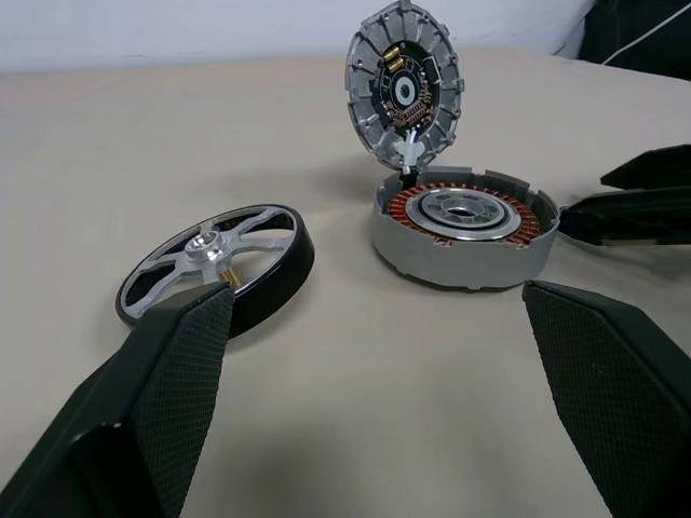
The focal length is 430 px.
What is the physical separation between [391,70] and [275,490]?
216mm

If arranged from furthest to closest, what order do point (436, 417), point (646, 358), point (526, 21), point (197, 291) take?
point (526, 21)
point (436, 417)
point (197, 291)
point (646, 358)

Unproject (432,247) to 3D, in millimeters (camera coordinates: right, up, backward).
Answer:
(40, 7, -193)

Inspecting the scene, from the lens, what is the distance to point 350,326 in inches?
7.30

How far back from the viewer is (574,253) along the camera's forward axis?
0.765 feet

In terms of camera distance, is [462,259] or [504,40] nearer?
[462,259]

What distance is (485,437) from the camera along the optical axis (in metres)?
0.132

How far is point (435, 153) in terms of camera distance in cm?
26.5

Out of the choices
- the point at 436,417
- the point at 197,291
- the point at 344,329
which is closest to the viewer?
the point at 197,291

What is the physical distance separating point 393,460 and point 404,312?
0.244ft

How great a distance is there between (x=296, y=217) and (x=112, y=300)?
0.321 feet

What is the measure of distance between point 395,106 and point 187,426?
21.9 cm

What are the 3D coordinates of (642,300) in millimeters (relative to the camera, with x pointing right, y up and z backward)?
(143, -18, -199)

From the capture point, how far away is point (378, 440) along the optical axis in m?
0.137

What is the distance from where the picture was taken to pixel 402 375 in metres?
0.162

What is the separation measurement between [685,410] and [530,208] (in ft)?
0.621

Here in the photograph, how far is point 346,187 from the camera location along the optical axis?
0.299 m

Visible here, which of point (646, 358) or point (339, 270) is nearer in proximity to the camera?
point (646, 358)

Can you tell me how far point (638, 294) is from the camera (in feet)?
0.666

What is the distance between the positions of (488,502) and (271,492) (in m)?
0.059

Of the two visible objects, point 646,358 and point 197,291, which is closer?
point 646,358

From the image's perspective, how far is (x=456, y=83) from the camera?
0.874 ft

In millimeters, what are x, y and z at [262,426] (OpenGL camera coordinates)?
(-26, -53, -136)
